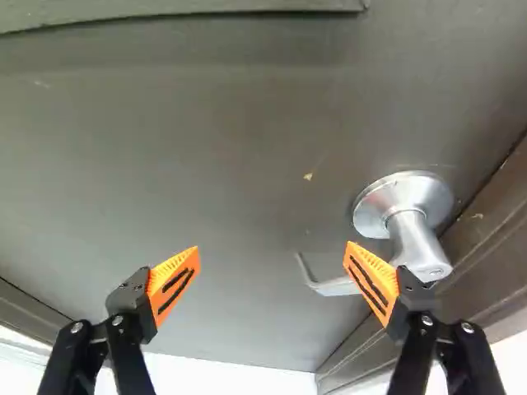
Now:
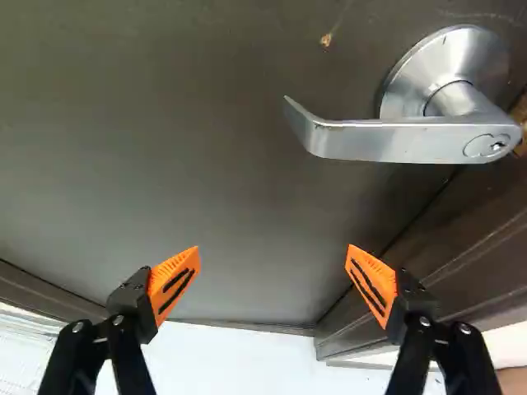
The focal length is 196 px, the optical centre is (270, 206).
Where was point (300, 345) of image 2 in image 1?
[301, 380]
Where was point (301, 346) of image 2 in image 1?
[302, 380]
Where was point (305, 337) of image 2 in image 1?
[305, 372]
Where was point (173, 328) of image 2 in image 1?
[173, 362]
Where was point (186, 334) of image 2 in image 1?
[186, 368]
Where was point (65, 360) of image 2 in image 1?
on the gripper
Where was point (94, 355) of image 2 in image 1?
on the gripper
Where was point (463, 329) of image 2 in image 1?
on the gripper
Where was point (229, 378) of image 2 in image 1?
out of view
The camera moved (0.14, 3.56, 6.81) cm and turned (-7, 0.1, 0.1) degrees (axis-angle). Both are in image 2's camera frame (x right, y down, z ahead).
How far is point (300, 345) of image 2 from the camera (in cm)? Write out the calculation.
Match in image 1: (301, 380)
Lens distortion: small
Without the rotation = (301, 380) rotated by (7, -0.1, -0.1) degrees = (298, 341)
Disparity in y = 341 - 345 = -4 px, too small to triangulate
Depth ≈ 79.9 cm
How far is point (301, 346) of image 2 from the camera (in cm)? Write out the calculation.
Match in image 1: (302, 380)
Lens distortion: small
Without the rotation = (302, 380) rotated by (7, -0.1, -0.1) degrees = (299, 341)
Disparity in y = 341 - 346 = -5 px, too small to triangulate
Depth ≈ 79.7 cm
